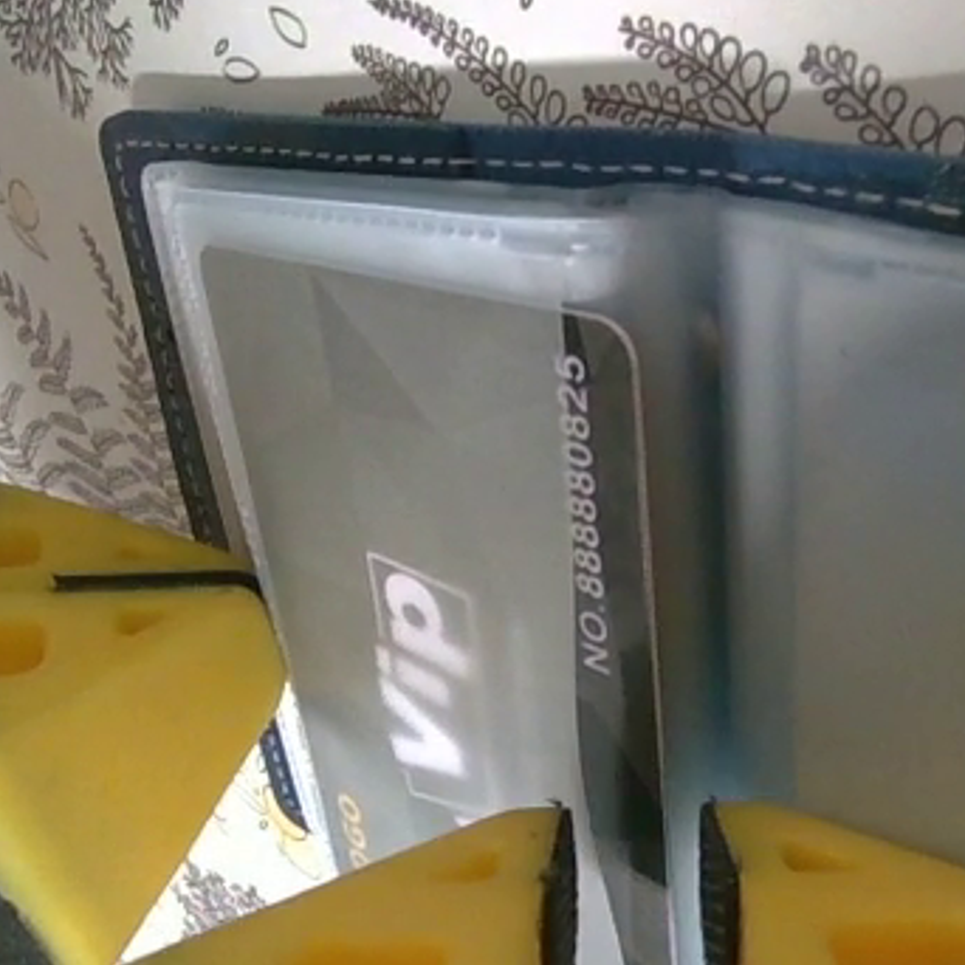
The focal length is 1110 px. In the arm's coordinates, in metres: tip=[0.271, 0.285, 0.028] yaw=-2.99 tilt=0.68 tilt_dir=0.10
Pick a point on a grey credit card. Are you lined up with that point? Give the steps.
Grey credit card: pixel (407, 605)
Where the gripper would land if it went straight down: (652, 842)
Error right in the image ≈ -0.028 m
Error up in the image ≈ 0.013 m
Image right, in the arm's axes = (cos(yaw), sin(yaw)) = (cos(-2.99), sin(-2.99)) = (-0.989, -0.151)
Image up, in the arm's axes = (-sin(yaw), cos(yaw)) = (0.151, -0.989)
Move = error right * image right + error up * image up = -0.028 * (-0.989, -0.151) + 0.013 * (0.151, -0.989) = (0.030, -0.009) m
New position = tip + move = (0.271, 0.285) + (0.030, -0.009) = (0.301, 0.276) m
Length of the move = sqrt(0.030^2 + (-0.009)^2) = 0.031 m
Lined up (within 0.02 m)? 0.031 >= 0.02, so no
